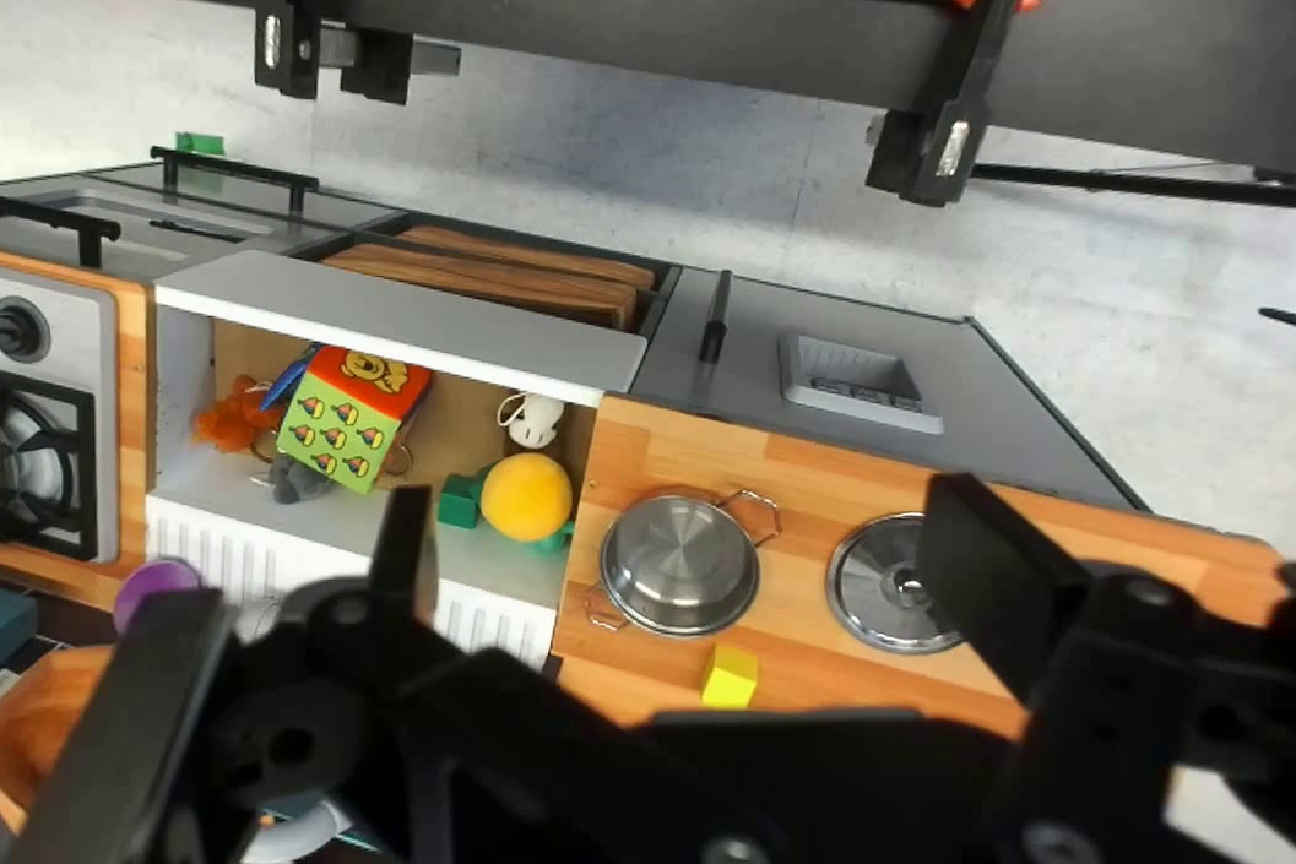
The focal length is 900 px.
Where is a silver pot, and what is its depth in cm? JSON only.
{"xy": [679, 564], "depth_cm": 59.2}
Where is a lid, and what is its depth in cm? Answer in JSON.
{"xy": [878, 583], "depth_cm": 56.9}
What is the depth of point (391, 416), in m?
0.64
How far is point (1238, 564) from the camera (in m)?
0.53
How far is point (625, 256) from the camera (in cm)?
108.5
